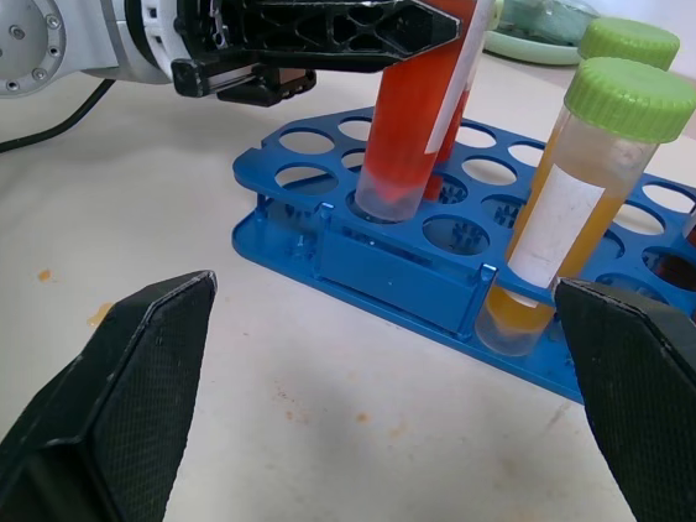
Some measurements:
the point at <36, 219>-the point at <139, 380> closer to camera: The point at <139, 380>.
the point at <645, 264> depth estimate: 0.218m.
viewer distance to the point at <462, 61>: 0.164m.
